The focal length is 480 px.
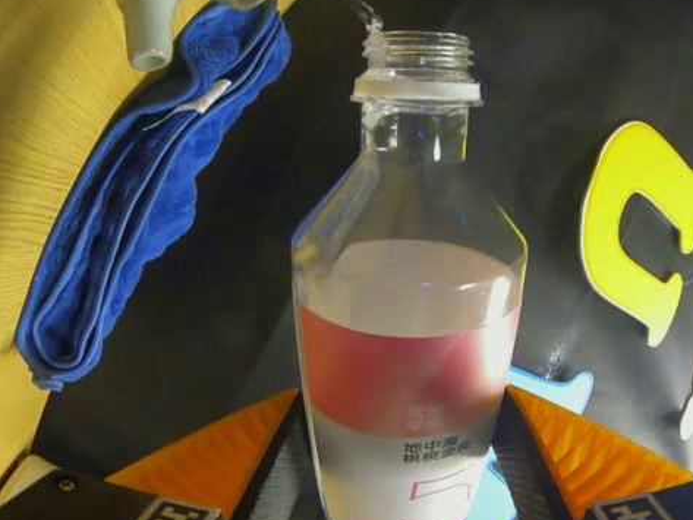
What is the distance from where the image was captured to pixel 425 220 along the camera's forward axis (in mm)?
101

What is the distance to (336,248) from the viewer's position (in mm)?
105

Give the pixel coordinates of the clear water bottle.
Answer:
(409,308)

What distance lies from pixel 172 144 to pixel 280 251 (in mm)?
246

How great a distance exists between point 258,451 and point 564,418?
3.23 inches

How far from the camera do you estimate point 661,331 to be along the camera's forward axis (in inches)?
26.68

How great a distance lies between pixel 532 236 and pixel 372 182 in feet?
1.730

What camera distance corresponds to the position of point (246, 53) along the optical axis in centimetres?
31.6

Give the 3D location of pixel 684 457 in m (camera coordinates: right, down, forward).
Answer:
(0.745, 0.568, 0.795)

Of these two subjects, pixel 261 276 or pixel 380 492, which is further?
pixel 261 276

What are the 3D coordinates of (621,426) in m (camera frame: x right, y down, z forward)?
(0.472, 0.363, 0.694)

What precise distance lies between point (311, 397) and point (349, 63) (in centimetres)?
47.0

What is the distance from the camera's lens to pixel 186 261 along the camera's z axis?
494 mm

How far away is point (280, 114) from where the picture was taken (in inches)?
19.57

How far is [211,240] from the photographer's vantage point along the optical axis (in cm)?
49.8

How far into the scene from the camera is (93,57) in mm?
206

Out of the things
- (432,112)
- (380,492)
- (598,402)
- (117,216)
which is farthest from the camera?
(598,402)
